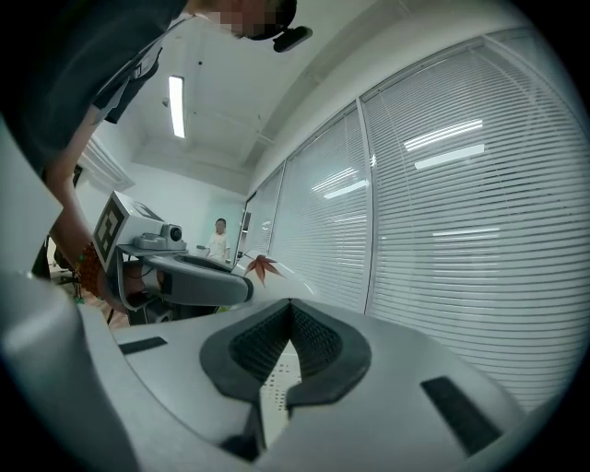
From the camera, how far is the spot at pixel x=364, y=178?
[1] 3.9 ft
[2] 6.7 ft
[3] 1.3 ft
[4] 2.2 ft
4
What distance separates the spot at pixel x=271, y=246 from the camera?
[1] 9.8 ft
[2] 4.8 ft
2
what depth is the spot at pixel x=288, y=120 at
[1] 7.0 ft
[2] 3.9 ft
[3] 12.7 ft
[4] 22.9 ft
1
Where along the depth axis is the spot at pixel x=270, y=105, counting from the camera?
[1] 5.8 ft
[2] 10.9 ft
1
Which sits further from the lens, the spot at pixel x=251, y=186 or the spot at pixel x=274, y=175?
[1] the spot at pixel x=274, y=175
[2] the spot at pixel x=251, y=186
2
